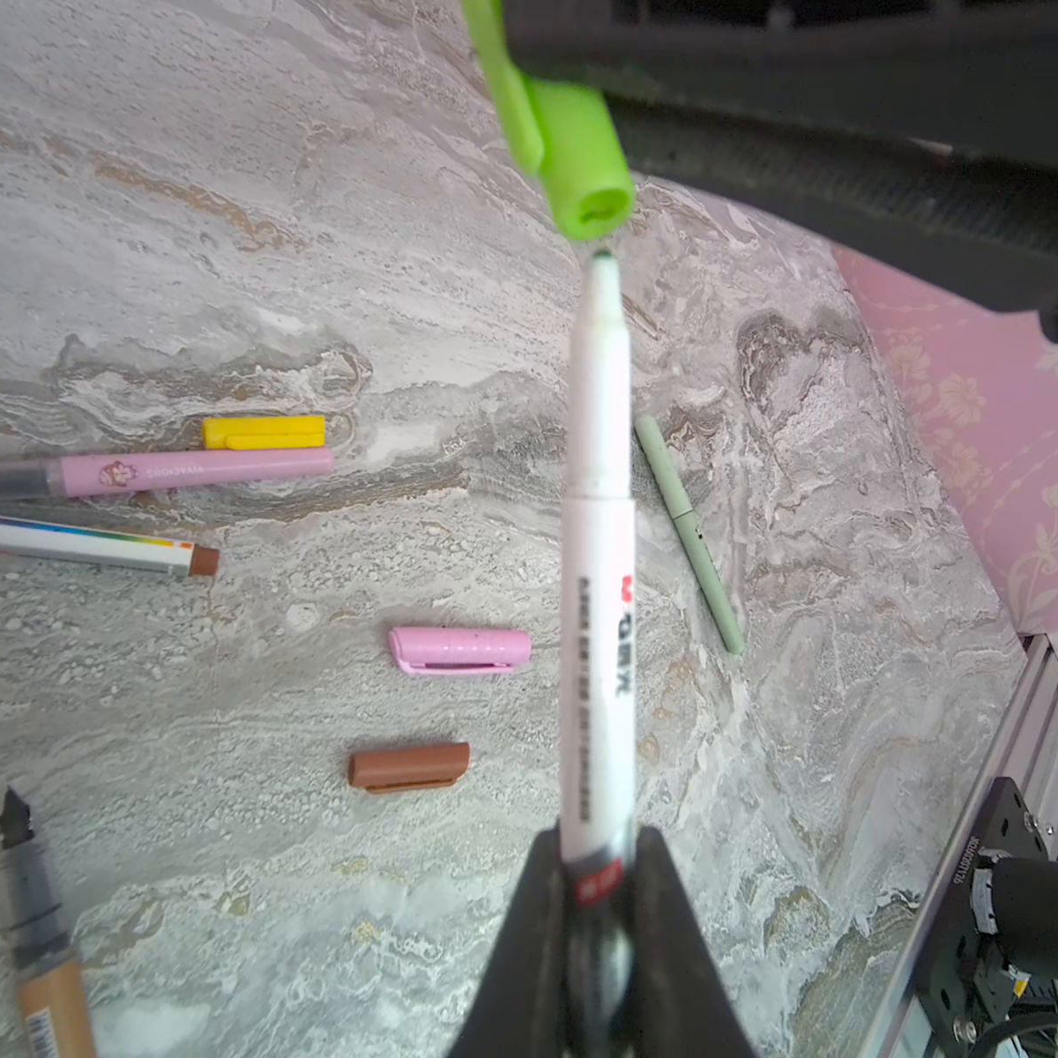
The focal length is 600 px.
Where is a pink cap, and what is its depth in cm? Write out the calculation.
Pixel: (429, 651)
Edge pixels: (391, 651), (531, 651)
Size in the image = 531 − 391 = 140 px
Real size ≈ 5.7 cm
Distance from the camera = focal length × real size / size in the image = 600 × 5.7 / 140 = 24.4 cm
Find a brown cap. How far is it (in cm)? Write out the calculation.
Pixel: (429, 765)
Edge pixels: (349, 774), (468, 763)
Size in the image = √((468 − 349)² + (774 − 763)²) = 120 px
Real size ≈ 4.1 cm
Distance from the camera = focal length × real size / size in the image = 600 × 4.1 / 120 = 20.5 cm
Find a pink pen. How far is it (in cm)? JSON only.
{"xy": [77, 475], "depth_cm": 18.3}
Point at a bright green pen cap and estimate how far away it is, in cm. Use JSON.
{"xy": [553, 115], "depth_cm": 7.3}
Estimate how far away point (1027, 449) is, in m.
0.586
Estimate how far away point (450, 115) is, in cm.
33.9
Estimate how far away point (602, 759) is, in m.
0.079
